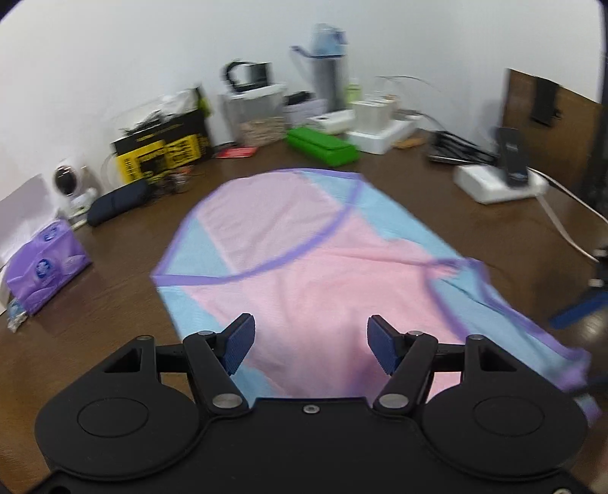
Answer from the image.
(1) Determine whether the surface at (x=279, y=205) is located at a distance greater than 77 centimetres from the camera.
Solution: Nope
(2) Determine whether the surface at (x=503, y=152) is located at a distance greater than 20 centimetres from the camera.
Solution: Yep
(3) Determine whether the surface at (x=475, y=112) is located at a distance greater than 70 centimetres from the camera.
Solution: Yep
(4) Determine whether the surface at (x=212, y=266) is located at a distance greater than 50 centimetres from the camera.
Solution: Nope
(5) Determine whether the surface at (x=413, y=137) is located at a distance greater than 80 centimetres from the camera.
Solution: Nope
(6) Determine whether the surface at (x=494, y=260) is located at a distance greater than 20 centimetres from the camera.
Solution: Yep
